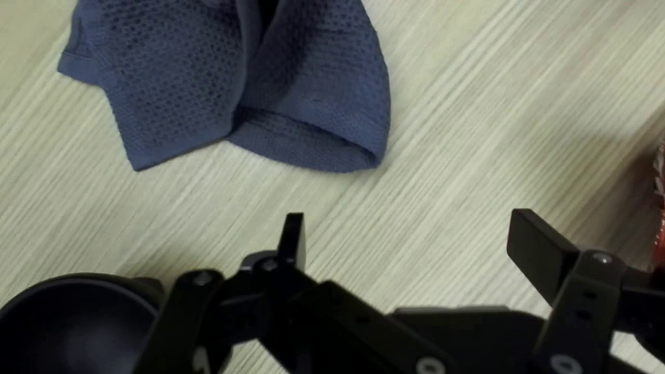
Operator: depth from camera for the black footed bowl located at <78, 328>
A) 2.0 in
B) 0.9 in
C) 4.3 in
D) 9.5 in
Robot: D
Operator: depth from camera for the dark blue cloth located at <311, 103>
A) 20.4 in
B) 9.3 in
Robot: B
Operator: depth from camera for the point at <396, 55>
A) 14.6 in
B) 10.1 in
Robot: B
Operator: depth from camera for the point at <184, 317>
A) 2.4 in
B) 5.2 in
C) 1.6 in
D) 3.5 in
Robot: D
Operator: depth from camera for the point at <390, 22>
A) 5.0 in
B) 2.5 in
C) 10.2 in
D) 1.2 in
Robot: C
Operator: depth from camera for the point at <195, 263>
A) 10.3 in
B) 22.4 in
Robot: A
